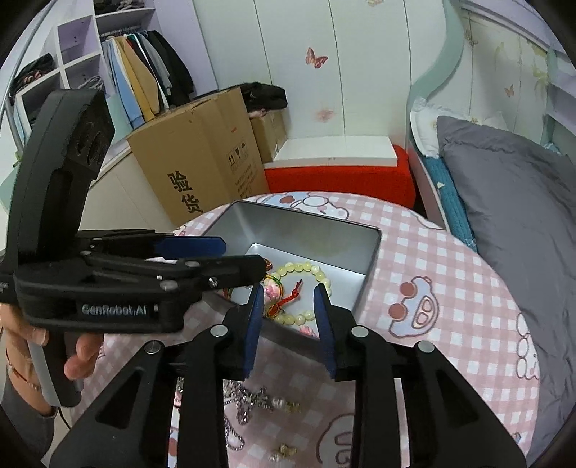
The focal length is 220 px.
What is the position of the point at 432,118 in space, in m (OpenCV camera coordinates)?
(0.754, -0.602, 0.853)

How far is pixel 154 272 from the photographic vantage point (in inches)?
2.96

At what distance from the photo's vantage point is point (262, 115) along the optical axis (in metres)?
0.960

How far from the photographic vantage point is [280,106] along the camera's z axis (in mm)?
1023

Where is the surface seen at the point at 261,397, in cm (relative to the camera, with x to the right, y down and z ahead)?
(-2.1, 13.0, 14.2)

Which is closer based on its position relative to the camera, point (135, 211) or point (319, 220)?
point (319, 220)

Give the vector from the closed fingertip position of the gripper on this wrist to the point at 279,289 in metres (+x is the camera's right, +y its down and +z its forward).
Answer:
(-0.008, 0.013, 0.071)

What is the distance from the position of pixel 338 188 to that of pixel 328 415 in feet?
3.456

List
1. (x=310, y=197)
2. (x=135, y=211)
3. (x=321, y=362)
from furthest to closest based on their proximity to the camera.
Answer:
(x=135, y=211)
(x=310, y=197)
(x=321, y=362)

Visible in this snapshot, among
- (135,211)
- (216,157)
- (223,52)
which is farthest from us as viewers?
(223,52)

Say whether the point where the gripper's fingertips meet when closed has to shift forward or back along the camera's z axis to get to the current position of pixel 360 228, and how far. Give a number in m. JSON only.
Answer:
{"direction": "forward", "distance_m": 0.033}

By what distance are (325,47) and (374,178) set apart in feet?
2.489

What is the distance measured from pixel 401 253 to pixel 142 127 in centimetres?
103.8

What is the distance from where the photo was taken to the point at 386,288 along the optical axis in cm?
19.0

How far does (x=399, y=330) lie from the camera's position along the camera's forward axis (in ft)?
0.522

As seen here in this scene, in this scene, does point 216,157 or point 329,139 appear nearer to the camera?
point 216,157

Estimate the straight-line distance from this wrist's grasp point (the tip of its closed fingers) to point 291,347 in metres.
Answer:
0.062

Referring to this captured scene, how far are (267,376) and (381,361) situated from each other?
5.09 inches

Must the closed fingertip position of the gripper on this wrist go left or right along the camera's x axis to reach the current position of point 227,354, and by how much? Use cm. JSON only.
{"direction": "left", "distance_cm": 2.2}

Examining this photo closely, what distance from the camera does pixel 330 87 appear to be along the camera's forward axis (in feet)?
3.353

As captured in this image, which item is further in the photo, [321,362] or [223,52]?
[223,52]

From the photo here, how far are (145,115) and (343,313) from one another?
1180 millimetres

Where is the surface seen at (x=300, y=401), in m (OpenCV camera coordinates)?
(0.010, 0.128, 0.135)

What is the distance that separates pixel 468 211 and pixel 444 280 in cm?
57.1

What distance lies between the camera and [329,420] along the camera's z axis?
12.0cm

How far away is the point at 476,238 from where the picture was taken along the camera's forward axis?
477 millimetres

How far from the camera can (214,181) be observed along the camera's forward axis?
78.9cm
